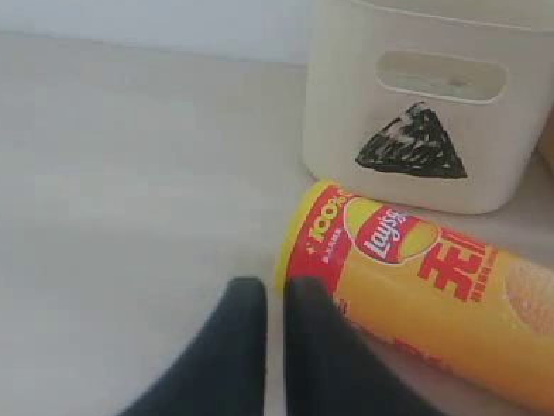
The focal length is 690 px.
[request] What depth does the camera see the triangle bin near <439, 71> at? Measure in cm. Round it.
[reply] About 53 cm from the camera.
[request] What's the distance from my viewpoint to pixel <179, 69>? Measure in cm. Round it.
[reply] About 65 cm.
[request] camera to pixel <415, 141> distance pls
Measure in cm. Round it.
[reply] Roughly 46 cm from the viewpoint.
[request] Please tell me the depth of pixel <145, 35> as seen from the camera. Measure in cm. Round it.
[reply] 68 cm, roughly.
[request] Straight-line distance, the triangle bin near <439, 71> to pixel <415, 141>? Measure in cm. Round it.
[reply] Approximately 10 cm.
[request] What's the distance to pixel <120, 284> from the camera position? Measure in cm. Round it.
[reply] It's roughly 41 cm from the lens.
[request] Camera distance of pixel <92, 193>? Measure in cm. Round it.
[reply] Roughly 48 cm from the viewpoint.
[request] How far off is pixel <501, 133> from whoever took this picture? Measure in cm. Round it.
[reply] Its depth is about 45 cm.
